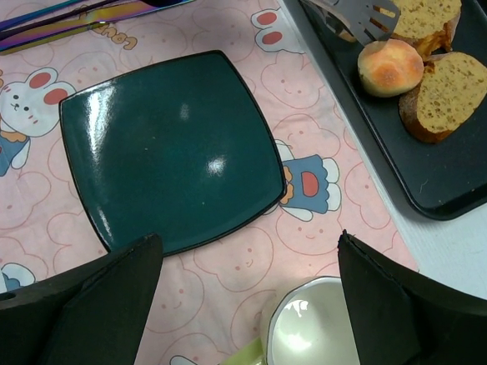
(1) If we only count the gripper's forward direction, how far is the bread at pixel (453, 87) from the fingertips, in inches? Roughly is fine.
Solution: 9 inches
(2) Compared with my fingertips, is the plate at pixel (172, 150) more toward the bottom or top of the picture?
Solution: Top
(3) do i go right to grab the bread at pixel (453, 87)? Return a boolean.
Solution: True
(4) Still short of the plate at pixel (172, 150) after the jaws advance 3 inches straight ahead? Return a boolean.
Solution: True
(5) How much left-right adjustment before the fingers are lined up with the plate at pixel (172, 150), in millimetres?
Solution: Left 83 millimetres
